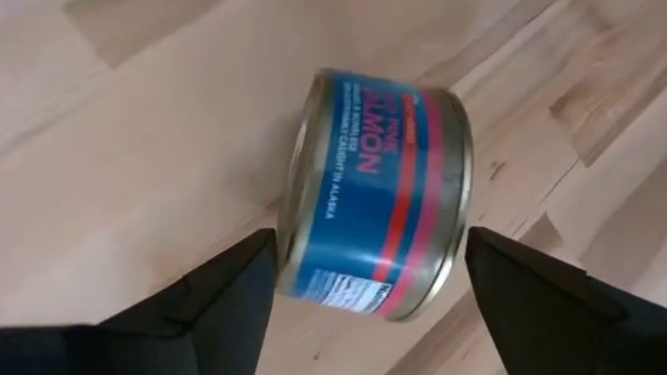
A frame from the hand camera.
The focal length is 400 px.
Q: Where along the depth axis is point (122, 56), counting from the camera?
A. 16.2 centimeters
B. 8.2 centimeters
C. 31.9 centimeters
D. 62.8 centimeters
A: A
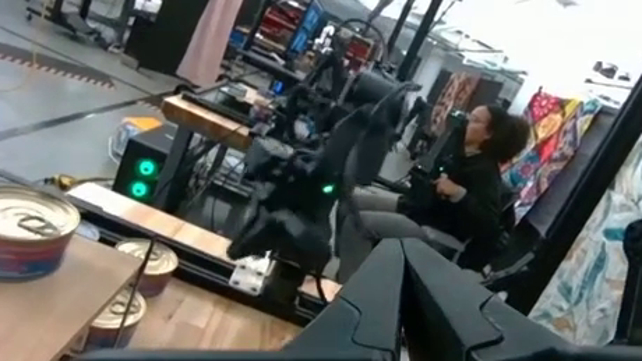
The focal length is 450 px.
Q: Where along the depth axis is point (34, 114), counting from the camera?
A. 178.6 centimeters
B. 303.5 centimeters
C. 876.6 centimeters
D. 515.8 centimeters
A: B
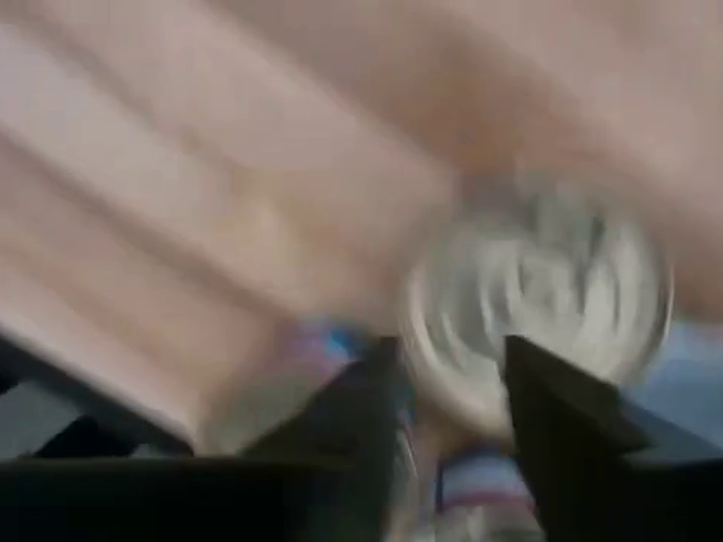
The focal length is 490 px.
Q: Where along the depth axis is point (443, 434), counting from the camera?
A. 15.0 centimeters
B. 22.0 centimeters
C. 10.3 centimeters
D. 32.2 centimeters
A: B
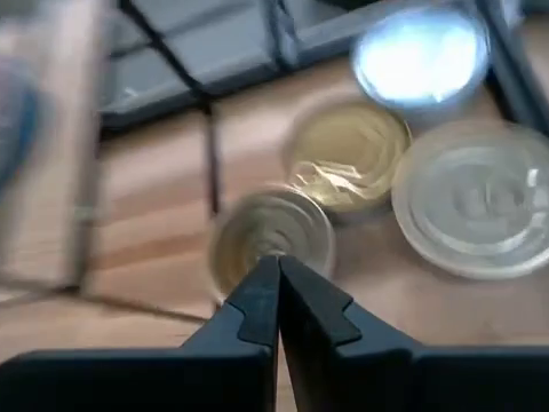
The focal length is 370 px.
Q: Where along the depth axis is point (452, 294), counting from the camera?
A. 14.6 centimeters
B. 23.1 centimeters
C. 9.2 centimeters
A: B
